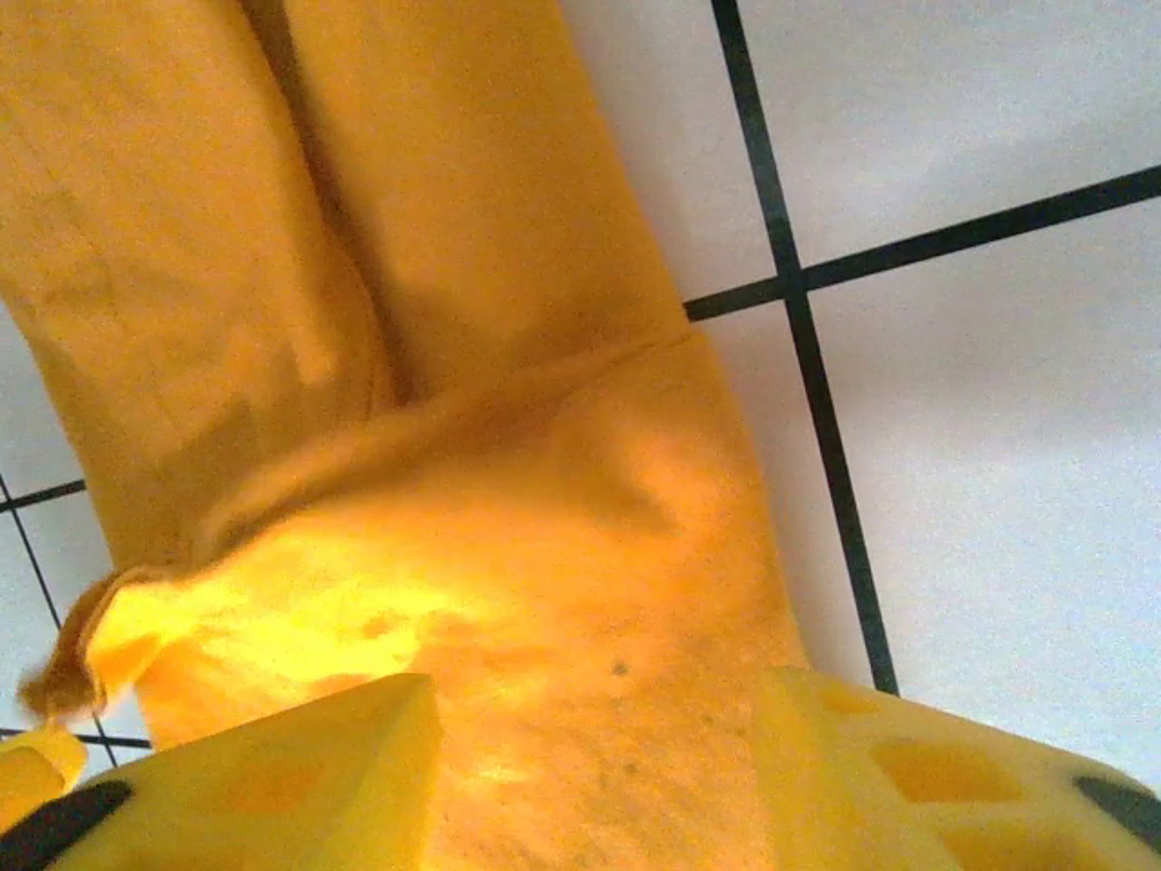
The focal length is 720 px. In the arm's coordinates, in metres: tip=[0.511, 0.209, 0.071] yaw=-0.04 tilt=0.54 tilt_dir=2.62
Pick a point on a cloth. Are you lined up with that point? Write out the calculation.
Cloth: at (456, 273)
Where the gripper would land: (711, 578)
Gap right in the image ≈ -0.051 m
Gap up in the image ≈ 0.056 m
Image right, in the arm's axes = (cos(yaw), sin(yaw)) = (cos(-0.04), sin(-0.04)) = (0.999, -0.040)
Image up, in the arm's axes = (-sin(yaw), cos(yaw)) = (0.040, 0.999)
Move = gap right × image right + gap up × image up = -0.051 × (0.999, -0.040) + 0.056 × (0.040, 0.999) = (-0.049, 0.058) m
New position = tip + move = (0.511, 0.209) + (-0.049, 0.058) = (0.462, 0.267) m
Length of the move = √((-0.049)² + 0.058²) = 0.076 m
Lined up (within 0.02 m)? 0.076 ≥ 0.02, so no
